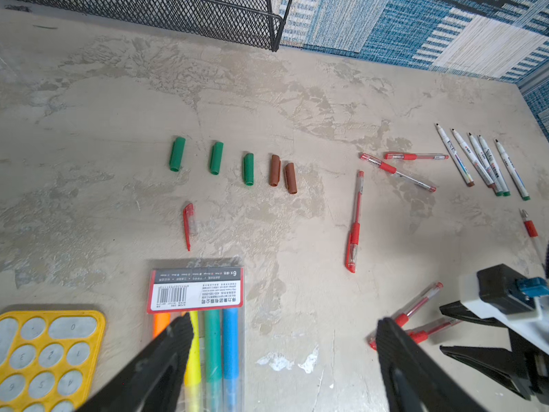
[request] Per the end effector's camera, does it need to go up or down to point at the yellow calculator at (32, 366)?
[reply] down
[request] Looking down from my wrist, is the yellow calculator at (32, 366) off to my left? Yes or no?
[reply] Yes
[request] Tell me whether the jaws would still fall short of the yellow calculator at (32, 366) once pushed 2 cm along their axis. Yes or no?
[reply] Yes
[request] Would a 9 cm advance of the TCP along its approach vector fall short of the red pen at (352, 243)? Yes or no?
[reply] Yes
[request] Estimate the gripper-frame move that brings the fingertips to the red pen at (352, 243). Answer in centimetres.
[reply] right: 9.2, down: 10.5, forward: 19.5
